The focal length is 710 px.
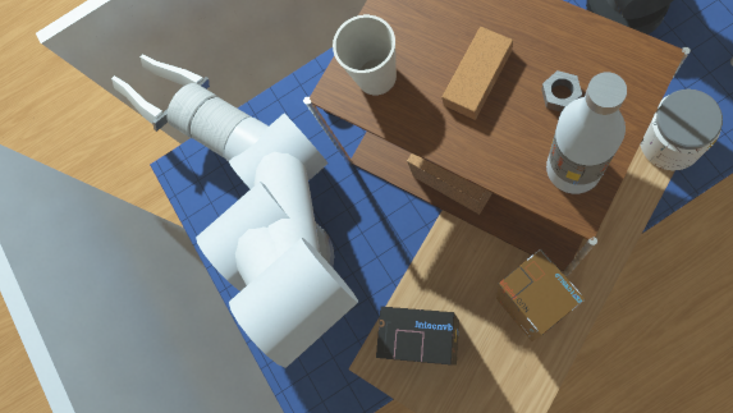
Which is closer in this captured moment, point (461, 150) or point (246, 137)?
point (461, 150)

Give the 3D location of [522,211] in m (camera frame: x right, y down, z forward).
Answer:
(0.229, 0.007, 1.045)

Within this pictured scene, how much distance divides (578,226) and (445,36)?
27.0 cm

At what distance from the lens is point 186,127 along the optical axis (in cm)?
104.3

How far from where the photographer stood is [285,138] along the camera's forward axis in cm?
99.0

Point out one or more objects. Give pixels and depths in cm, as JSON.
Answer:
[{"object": "box", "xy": [477, 73], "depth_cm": 78.9}, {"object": "nut", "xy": [560, 81], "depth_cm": 78.8}, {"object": "jar", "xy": [682, 129], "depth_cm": 92.9}]

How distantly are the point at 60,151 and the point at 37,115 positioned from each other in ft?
0.452

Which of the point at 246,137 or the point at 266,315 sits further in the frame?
the point at 246,137

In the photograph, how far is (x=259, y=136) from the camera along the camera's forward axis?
39.85 inches

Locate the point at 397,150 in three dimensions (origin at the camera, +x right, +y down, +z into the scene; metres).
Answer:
(0.047, -0.087, 1.096)

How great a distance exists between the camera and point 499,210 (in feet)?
3.447

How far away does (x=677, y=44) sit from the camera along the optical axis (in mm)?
1067

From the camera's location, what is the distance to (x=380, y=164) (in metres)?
1.096

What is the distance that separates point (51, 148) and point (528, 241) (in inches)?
58.44

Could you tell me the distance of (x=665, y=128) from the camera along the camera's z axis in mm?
933

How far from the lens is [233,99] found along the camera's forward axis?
149.4cm

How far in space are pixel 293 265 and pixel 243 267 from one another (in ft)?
0.313
